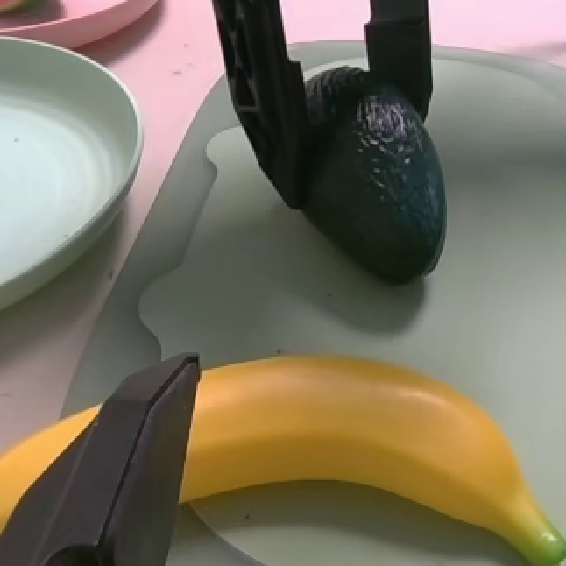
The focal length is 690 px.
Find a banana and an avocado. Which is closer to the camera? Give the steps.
Banana: pixel (284, 419), depth: about 17.6 cm
Avocado: pixel (374, 170), depth: about 23.5 cm
Comparison: 17.6 < 23.5
Answer: banana
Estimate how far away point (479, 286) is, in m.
0.256
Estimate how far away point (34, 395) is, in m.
0.222
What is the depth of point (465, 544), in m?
0.184
